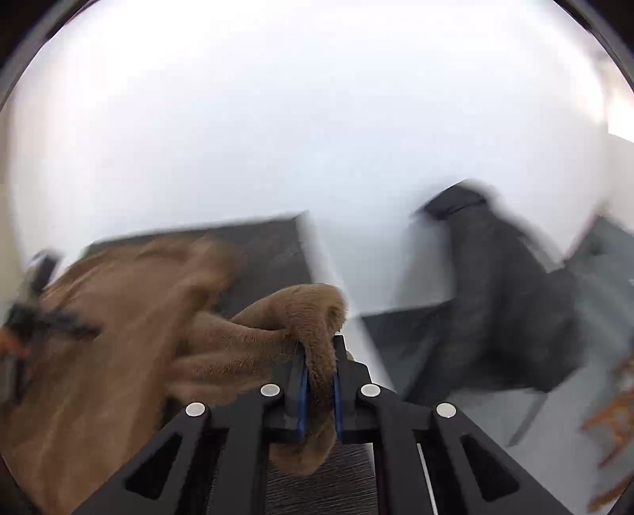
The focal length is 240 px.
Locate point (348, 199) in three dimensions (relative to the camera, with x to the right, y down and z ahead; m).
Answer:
(0.086, -0.232, 0.731)

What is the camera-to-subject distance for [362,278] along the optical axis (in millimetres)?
882

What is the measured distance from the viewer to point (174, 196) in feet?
2.057

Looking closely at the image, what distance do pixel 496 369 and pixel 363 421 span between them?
619mm

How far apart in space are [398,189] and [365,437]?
0.780 metres

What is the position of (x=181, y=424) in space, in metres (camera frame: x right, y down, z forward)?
(-0.043, 0.047, 0.056)

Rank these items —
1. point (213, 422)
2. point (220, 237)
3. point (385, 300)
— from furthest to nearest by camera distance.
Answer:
point (385, 300) > point (220, 237) > point (213, 422)

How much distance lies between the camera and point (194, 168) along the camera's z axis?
59.9cm

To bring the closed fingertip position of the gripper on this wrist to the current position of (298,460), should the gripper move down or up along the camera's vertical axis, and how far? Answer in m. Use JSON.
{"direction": "down", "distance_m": 0.059}

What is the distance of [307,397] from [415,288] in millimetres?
937

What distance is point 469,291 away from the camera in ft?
1.673

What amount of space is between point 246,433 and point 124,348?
0.891ft

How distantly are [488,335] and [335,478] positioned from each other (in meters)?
0.526

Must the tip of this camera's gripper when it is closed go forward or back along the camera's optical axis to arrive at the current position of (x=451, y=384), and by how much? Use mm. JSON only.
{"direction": "forward", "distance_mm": 393}

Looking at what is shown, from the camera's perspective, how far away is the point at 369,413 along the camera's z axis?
6.9cm

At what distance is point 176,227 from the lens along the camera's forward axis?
0.678 metres

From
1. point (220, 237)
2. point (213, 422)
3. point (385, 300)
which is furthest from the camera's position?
point (385, 300)

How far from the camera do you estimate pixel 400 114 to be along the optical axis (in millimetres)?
605

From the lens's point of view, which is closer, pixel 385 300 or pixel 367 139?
pixel 367 139

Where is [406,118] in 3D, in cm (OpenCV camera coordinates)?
(26.9, -48.6, 61.3)

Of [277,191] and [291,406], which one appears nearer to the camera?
[291,406]

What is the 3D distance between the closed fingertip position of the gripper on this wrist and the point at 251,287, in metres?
0.266

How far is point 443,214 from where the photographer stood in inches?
26.16

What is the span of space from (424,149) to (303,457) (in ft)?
2.739

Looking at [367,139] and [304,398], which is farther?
[367,139]

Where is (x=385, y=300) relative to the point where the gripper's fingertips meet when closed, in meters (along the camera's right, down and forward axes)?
(0.257, 0.068, 0.817)

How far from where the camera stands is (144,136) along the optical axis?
50.0 centimetres
